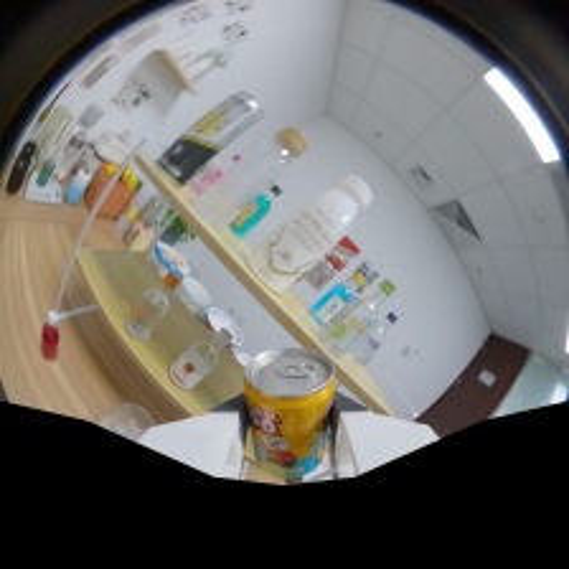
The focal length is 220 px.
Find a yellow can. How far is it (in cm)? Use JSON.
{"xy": [288, 394], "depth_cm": 9.2}
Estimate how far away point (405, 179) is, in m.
1.838
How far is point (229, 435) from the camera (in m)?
0.075
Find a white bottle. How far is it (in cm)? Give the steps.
Location: (298, 245)
Edges: (298, 215), (330, 251)
Apparent size = sqrt((330 - 298)^2 + (251 - 215)^2) = 48 px
Actual size ≈ 4.8 cm
Depth = focal length * actual size / apparent size = 220 * 4.8 / 48 = 22.0 cm
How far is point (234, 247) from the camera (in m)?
0.242
